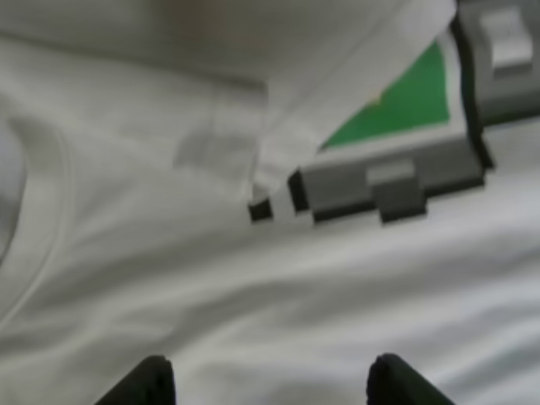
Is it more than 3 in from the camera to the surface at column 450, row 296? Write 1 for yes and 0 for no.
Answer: 1
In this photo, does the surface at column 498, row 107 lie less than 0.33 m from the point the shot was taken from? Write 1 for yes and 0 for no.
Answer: 1
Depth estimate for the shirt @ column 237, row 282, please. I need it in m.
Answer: It's 0.200 m away.
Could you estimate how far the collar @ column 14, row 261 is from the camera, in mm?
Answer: Roughly 198 mm.
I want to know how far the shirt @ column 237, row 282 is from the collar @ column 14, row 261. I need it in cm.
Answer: That's roughly 9.1 cm.
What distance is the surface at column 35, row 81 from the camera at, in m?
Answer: The camera is 0.187 m from the surface at column 35, row 81.
